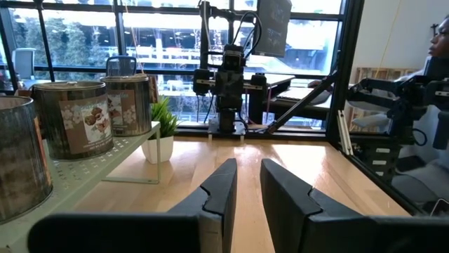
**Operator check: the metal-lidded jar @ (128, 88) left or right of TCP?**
left

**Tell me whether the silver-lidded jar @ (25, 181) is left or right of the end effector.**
left

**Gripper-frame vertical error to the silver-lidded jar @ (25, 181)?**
4.7 cm down

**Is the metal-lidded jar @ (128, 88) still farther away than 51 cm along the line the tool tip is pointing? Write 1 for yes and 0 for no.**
0

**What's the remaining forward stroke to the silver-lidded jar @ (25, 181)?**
6.0 cm

